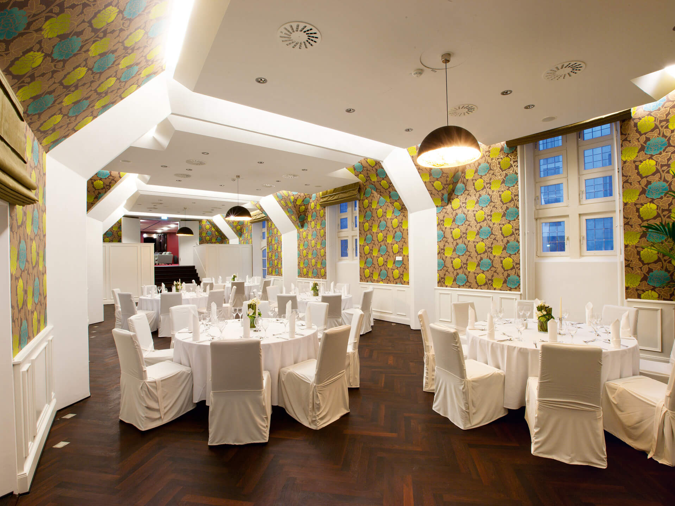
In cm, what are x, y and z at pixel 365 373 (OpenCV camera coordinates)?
(39, 164, 464)

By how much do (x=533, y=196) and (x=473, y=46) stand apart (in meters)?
3.85

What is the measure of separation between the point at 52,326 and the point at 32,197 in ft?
5.76

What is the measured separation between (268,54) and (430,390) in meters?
3.87

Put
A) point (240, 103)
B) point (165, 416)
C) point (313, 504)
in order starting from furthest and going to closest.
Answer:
point (240, 103)
point (165, 416)
point (313, 504)

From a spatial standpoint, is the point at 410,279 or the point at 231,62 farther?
the point at 410,279

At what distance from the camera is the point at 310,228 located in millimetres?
10996

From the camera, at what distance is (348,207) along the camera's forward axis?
32.6 feet

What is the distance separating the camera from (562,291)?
220 inches

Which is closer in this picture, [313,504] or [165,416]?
[313,504]

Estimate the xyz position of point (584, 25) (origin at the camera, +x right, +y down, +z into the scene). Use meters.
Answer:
(1.92, -1.78, 2.61)

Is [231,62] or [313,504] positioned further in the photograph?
[231,62]

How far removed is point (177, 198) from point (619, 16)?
10988 millimetres

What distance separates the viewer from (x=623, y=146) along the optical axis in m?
4.70

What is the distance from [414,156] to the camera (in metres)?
6.38

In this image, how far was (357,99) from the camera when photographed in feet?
12.8

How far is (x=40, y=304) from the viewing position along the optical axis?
10.7 feet

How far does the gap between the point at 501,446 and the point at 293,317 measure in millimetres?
2196

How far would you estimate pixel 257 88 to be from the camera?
3.65 meters

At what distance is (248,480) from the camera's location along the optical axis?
2.44 meters

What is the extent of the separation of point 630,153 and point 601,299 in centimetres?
218

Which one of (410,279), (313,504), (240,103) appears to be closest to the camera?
(313,504)

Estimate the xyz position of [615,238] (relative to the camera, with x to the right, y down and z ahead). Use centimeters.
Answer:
(412, -22, 496)
